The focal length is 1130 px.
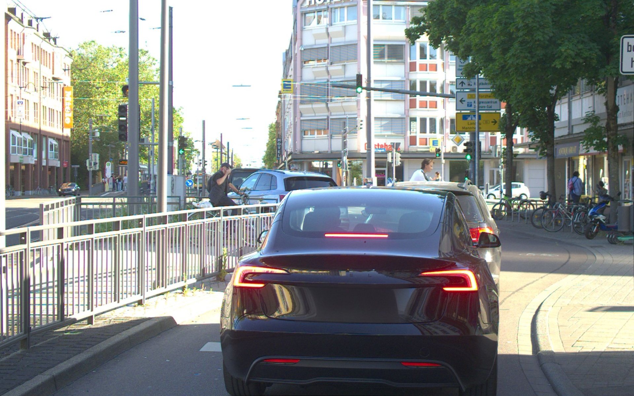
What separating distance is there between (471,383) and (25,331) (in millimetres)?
3704

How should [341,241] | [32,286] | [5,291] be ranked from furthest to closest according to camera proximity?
[32,286]
[5,291]
[341,241]

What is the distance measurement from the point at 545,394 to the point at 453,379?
62.6 inches

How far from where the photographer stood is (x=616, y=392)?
8.00 meters

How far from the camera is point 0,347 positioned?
321 inches

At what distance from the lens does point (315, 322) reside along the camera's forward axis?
686cm

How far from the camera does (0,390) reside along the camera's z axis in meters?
7.34

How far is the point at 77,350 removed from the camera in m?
9.09

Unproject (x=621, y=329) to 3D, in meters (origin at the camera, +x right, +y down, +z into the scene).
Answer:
(3.07, 1.35, 11.31)

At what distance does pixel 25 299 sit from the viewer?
8.68m

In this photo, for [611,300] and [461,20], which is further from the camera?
[461,20]

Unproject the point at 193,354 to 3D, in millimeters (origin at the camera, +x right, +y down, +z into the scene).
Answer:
(-1045, 1364, 9685)

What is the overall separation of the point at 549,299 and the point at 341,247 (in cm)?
780

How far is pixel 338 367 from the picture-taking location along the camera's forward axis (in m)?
6.81

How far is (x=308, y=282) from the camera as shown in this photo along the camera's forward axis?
6.84 m

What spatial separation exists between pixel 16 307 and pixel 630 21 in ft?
77.6

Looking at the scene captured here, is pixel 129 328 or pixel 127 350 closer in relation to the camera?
pixel 127 350

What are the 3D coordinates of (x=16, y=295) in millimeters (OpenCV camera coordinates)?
(-2247, 758, 8524)

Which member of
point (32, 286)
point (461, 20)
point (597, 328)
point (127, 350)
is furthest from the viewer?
point (461, 20)

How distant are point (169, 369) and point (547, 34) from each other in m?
20.4

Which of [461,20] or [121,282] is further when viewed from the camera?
[461,20]

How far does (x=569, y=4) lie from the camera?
27.8 m

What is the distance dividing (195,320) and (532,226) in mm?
26182
